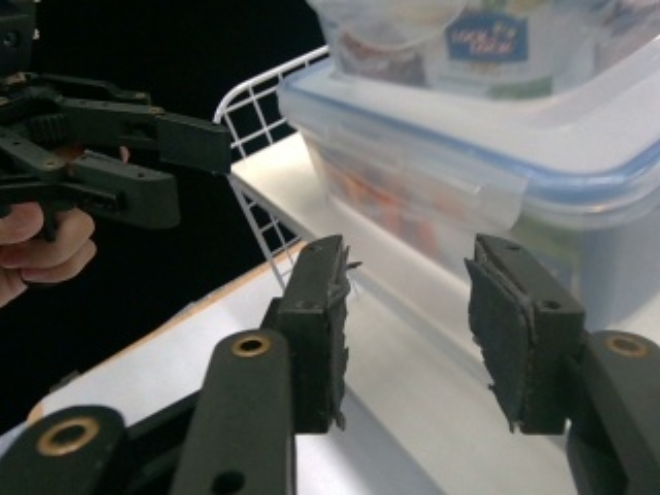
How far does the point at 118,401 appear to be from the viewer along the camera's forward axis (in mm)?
482

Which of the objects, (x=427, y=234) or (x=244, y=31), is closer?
(x=427, y=234)

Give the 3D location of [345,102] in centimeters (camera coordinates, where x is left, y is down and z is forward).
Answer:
(-0.7, -6.0, 18.5)

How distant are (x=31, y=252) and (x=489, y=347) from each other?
0.259 m

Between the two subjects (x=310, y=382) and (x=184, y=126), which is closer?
(x=310, y=382)

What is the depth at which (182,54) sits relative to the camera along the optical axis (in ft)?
3.512

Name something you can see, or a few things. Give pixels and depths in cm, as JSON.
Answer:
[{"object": "large container", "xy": [572, 155], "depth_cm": 11.1}]

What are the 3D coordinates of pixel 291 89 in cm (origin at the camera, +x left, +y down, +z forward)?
(1.8, -7.7, 22.1)

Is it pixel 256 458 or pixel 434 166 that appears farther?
pixel 434 166

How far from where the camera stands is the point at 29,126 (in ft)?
0.744

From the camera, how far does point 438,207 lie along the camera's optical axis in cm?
15.5

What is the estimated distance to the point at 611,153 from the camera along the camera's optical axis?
0.353 ft

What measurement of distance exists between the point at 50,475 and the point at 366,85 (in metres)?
0.174

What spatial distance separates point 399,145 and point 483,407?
25.3cm

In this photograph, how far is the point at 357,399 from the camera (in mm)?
376

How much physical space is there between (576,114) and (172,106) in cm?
111.9

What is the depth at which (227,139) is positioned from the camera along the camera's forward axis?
226 millimetres

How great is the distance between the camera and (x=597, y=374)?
0.061 m
